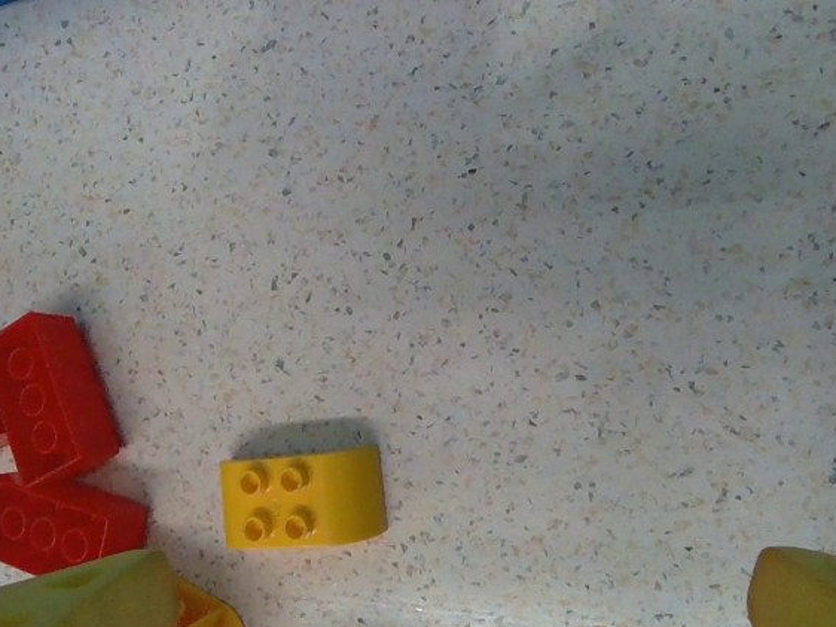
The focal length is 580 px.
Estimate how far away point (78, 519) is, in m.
0.223
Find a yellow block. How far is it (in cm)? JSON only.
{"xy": [316, 499], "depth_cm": 19.9}
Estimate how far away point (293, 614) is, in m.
0.220
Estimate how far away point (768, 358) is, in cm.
18.0
